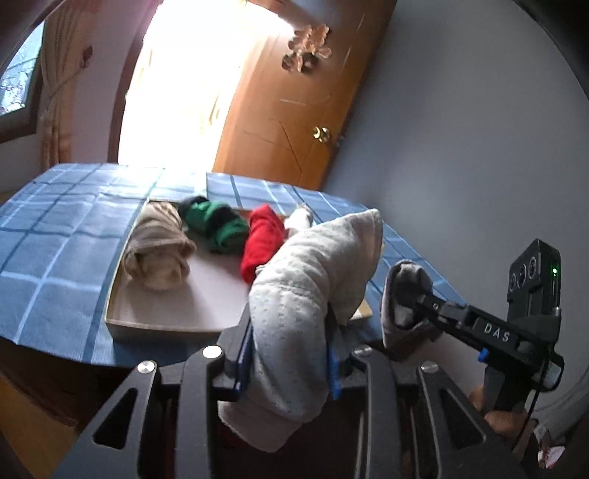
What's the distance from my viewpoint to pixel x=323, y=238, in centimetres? approx. 13 cm
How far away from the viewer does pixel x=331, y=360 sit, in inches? approx. 3 in
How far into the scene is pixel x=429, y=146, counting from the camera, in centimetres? approx. 69 cm
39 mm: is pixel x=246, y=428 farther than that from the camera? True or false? true
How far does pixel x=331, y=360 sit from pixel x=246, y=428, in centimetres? approx. 6 cm
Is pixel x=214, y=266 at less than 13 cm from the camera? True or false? false
